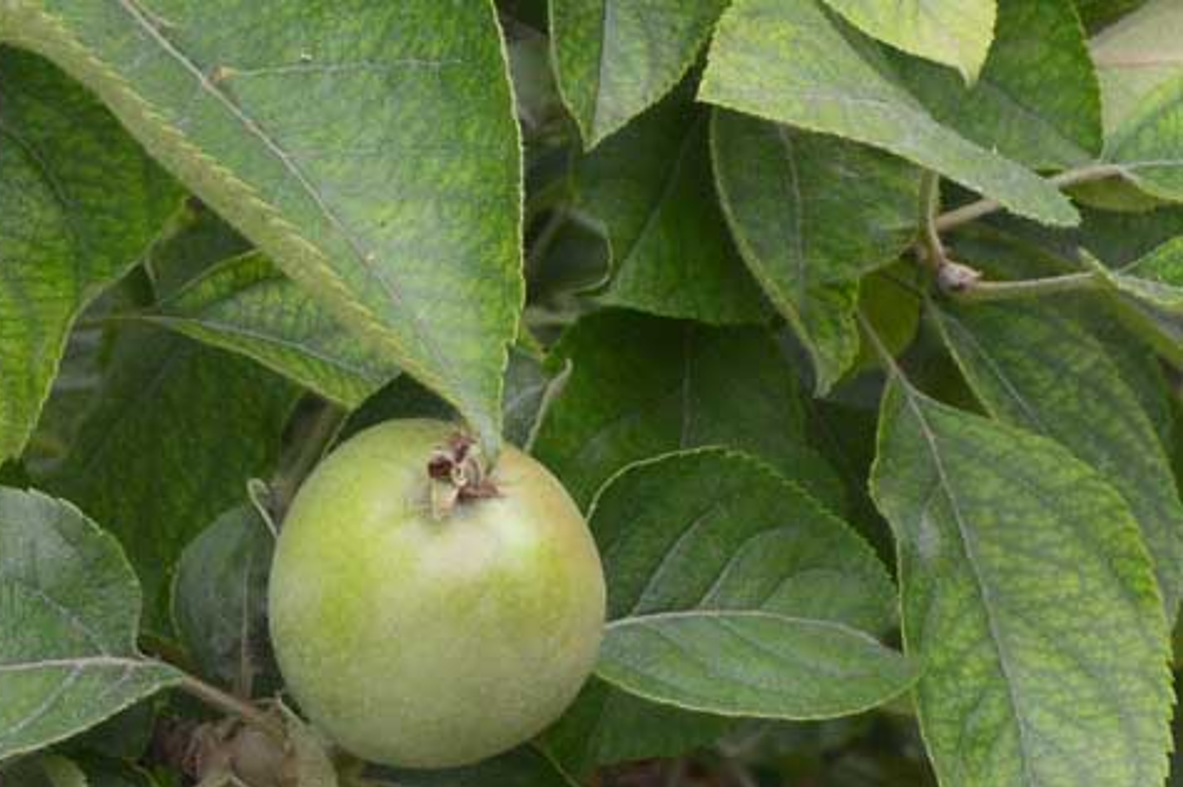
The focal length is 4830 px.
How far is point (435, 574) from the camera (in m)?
0.631
